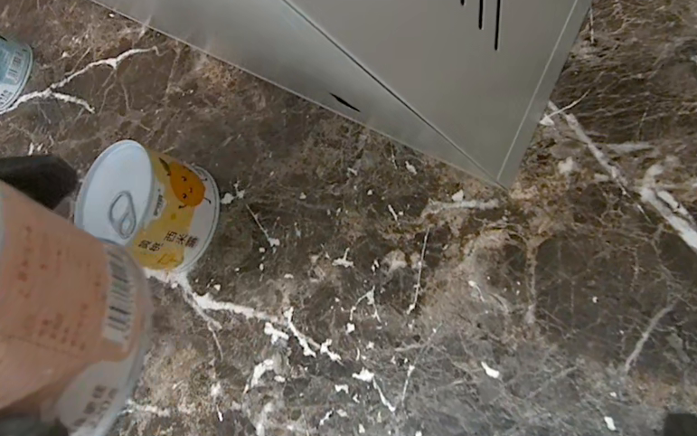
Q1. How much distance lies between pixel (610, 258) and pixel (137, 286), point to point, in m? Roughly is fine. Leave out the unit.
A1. 0.21

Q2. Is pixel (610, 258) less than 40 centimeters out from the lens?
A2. yes

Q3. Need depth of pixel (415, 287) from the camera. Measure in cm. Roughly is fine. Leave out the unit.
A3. 35

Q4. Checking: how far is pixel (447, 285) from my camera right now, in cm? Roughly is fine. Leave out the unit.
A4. 34

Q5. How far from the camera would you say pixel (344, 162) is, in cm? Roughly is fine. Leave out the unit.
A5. 39

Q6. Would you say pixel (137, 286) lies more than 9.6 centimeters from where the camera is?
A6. yes

